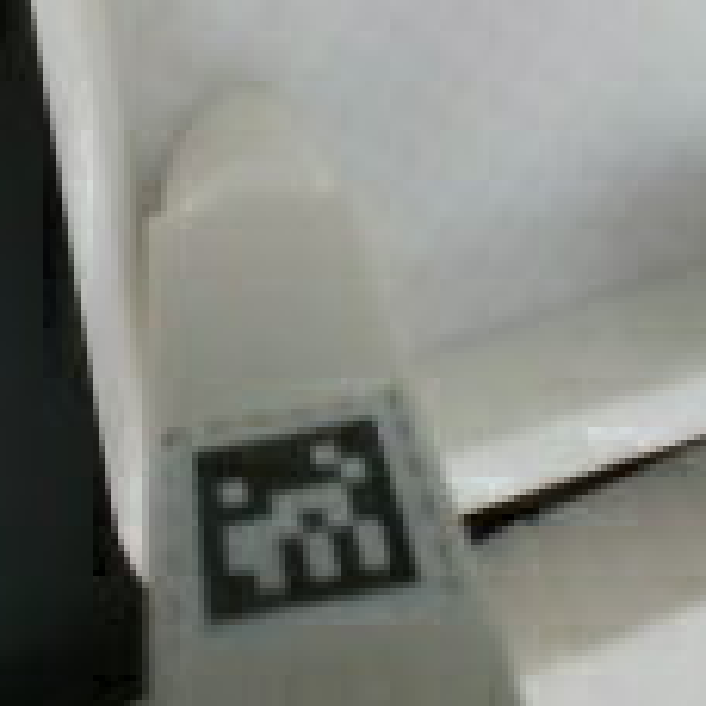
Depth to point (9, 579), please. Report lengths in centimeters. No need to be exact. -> 19 cm.
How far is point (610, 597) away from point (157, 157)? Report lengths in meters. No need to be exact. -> 0.09 m
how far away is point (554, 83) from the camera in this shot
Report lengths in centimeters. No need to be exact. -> Maybe 18 cm.
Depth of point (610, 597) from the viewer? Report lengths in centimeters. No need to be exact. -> Around 18 cm.
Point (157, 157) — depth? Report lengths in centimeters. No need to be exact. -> Close to 18 cm.
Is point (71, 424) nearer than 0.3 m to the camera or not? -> Yes
